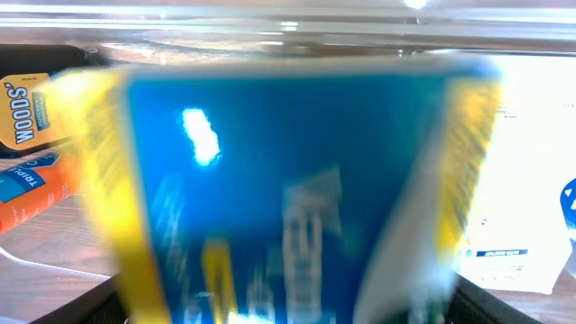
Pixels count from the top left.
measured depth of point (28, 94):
155mm
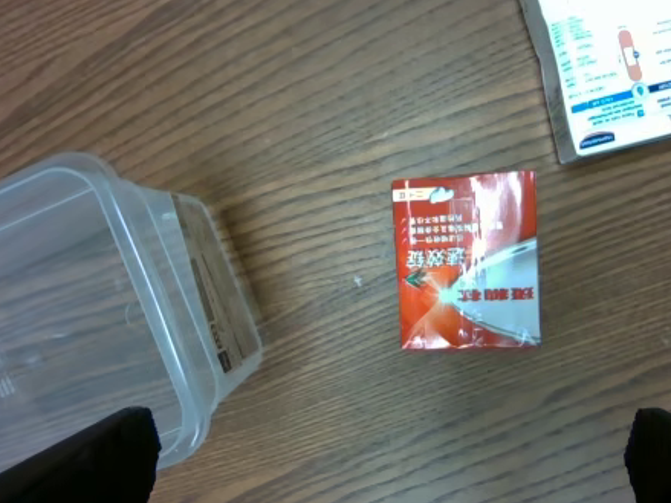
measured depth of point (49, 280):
331mm
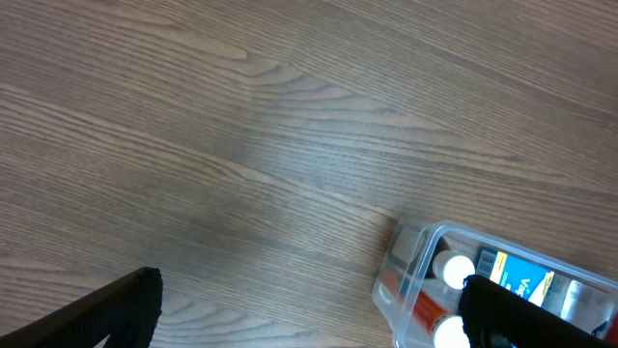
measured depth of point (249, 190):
354mm
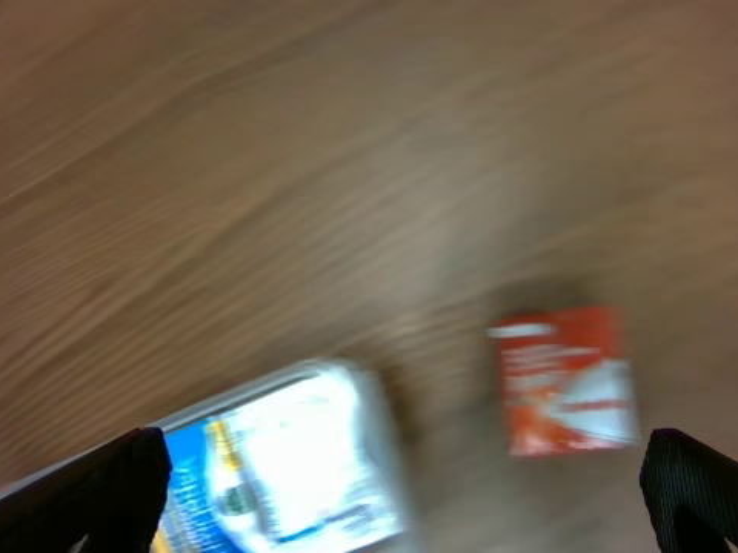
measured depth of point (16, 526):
64mm
